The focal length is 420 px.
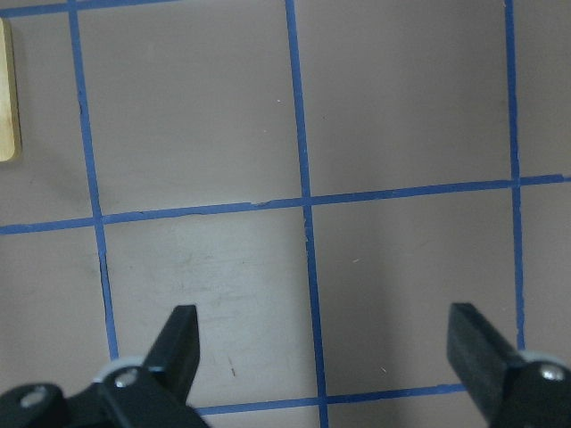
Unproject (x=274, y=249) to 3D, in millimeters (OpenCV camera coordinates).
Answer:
(-21, 42, 478)

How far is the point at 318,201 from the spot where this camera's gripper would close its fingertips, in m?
0.32

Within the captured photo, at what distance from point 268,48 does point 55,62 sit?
23.5 cm

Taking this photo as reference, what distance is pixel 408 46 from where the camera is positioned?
0.46 metres

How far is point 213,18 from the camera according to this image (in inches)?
17.98

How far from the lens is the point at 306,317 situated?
0.48m

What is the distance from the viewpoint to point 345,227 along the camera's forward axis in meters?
0.48

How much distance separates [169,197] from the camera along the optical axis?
18.59 inches

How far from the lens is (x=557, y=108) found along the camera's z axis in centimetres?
46.7

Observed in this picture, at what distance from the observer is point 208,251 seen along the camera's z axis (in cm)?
47.7

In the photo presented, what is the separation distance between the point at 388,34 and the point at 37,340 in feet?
1.74

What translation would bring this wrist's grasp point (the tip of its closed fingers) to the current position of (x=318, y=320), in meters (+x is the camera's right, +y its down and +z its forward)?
(0.019, 0.087, 0.325)

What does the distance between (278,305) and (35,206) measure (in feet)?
0.98

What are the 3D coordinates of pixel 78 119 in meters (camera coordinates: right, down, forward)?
(-0.239, -0.104, 0.464)

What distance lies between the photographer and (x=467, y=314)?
0.431 ft

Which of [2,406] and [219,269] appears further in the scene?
[219,269]

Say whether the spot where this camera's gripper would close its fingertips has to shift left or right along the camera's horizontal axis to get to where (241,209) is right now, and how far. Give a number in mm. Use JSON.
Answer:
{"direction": "left", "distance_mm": 70}

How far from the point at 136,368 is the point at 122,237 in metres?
0.40

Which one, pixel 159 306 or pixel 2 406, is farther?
pixel 159 306

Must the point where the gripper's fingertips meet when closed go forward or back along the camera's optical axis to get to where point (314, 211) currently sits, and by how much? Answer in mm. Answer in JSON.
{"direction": "forward", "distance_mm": 315}

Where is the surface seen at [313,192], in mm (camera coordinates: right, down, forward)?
(24, -23, 473)

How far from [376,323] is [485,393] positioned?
1.252 feet

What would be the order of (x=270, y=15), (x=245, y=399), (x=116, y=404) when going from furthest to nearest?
(x=245, y=399) > (x=270, y=15) > (x=116, y=404)

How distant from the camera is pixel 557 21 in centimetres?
45.9

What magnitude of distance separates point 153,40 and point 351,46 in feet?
0.71

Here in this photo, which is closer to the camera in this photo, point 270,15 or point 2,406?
point 2,406

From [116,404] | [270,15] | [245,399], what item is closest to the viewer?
[116,404]
